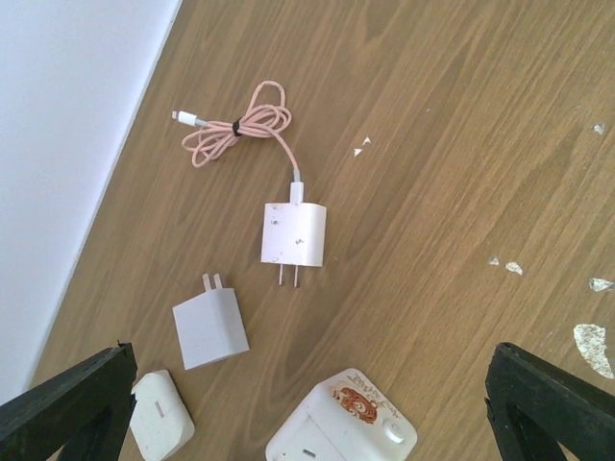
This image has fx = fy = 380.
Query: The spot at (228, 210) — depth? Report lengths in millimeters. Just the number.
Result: 319
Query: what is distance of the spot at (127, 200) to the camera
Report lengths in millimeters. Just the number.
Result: 392
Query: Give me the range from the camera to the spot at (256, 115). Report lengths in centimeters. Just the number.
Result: 29.6
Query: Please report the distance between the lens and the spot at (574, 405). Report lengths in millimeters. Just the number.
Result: 68
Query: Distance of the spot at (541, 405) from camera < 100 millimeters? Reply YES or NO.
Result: YES
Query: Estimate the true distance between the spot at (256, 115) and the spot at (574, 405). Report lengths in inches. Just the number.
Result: 10.8
